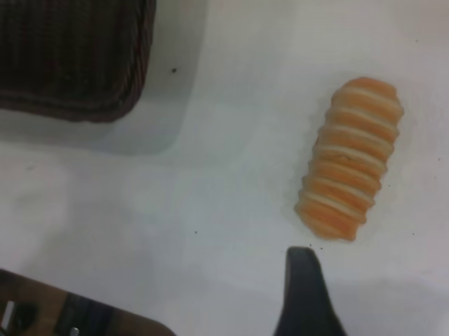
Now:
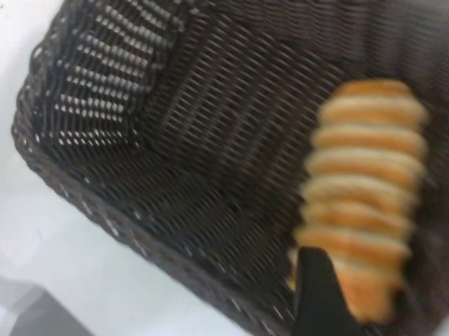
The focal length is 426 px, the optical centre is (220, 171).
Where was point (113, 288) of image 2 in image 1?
out of view
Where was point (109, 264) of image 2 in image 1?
out of view
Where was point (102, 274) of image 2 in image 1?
out of view
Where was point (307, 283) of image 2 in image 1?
on the gripper
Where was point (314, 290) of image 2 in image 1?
on the gripper
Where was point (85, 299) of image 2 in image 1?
out of view
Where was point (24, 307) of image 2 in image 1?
out of view
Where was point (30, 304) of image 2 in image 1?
out of view
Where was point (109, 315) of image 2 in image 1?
out of view
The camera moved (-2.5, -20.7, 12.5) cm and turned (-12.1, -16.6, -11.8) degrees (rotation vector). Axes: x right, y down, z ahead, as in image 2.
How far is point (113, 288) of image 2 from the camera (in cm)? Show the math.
Same point in image 1: out of view, so can't triangulate
Depth ~ 38.7 cm
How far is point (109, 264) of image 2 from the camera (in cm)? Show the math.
Same point in image 1: out of view, so can't triangulate
Depth ~ 39.1 cm
